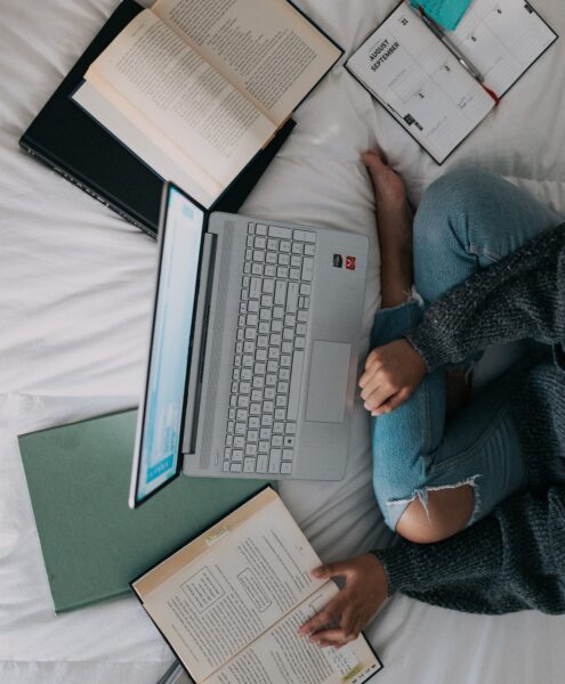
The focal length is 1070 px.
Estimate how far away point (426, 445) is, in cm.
148.0
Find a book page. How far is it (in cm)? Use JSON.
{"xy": [231, 584], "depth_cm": 146.8}
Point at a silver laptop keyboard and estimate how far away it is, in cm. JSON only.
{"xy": [268, 349], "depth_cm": 145.3}
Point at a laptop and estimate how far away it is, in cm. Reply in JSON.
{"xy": [248, 350], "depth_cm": 144.1}
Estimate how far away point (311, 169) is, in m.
1.518
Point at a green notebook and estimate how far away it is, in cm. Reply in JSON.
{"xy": [104, 513], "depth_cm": 146.7}
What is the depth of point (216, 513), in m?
1.488
